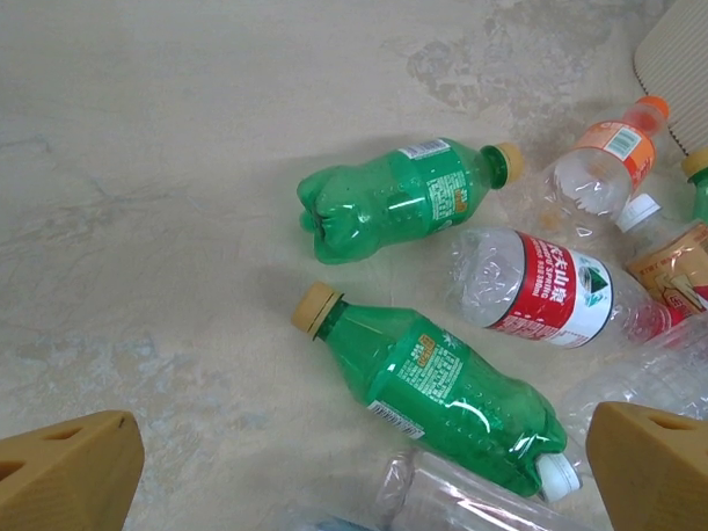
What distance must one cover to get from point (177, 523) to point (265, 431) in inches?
2.47

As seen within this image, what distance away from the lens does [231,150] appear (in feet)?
1.074

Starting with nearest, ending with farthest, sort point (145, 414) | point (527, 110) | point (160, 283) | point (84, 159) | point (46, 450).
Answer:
point (46, 450), point (145, 414), point (160, 283), point (84, 159), point (527, 110)

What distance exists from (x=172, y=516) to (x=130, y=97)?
0.279m

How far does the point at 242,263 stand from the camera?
29.7 centimetres

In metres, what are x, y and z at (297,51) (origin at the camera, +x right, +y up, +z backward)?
(-0.048, 0.179, -0.374)

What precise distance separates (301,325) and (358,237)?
62 mm

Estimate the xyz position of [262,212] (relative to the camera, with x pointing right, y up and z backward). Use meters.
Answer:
(-0.063, 0.037, -0.313)

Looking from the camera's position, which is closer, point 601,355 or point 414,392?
point 414,392

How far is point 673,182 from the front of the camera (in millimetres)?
402

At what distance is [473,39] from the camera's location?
421mm

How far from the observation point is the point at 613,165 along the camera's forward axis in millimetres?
311

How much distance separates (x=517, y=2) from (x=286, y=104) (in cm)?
28.2

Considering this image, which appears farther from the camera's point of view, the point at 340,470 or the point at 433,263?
the point at 433,263

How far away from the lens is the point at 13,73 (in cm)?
31.7

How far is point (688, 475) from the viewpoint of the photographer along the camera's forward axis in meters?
0.065

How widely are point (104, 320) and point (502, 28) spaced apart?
1.409 ft

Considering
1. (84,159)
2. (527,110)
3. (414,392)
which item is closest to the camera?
(414,392)

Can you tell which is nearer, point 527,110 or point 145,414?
point 145,414

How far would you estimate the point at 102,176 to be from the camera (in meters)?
0.301

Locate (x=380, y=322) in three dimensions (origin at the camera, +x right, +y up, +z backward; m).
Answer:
(0.015, -0.031, -0.247)

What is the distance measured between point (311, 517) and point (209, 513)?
55 mm

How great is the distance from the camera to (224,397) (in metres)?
0.265
